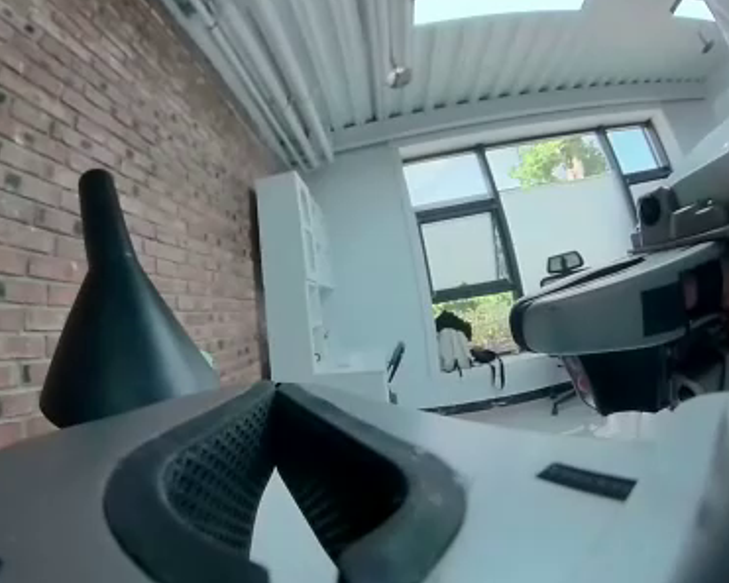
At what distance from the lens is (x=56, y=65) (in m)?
0.348

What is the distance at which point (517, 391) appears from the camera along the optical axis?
2830mm

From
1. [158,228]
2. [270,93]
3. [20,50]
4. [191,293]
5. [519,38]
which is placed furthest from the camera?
[519,38]

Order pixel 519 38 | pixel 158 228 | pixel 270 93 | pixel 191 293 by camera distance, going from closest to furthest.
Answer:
pixel 158 228, pixel 191 293, pixel 270 93, pixel 519 38

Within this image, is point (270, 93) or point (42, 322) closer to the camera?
point (42, 322)

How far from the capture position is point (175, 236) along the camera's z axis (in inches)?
36.16

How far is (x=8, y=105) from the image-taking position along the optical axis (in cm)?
25.4

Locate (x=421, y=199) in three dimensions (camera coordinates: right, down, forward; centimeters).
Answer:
(65.4, -99.1, 327.0)

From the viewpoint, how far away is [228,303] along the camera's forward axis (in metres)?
1.304

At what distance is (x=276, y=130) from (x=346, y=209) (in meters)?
1.081

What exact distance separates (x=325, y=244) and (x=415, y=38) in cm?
188.9

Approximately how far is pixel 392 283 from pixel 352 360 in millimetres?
1238

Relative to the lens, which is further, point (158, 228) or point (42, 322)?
point (158, 228)

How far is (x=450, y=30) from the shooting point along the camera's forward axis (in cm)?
188.2

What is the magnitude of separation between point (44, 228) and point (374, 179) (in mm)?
2903

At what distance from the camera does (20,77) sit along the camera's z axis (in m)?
0.262

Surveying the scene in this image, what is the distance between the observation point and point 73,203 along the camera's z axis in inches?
18.76

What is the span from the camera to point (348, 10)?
1532mm

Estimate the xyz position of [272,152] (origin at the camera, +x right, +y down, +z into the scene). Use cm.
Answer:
(-75.5, -120.5, 229.9)

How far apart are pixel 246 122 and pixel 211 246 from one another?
1.161 metres

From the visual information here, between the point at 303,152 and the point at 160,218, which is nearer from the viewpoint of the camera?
the point at 160,218

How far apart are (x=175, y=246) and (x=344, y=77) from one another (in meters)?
2.203

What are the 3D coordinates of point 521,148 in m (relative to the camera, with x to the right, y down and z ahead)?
(1.957, -1.595, 3.312)
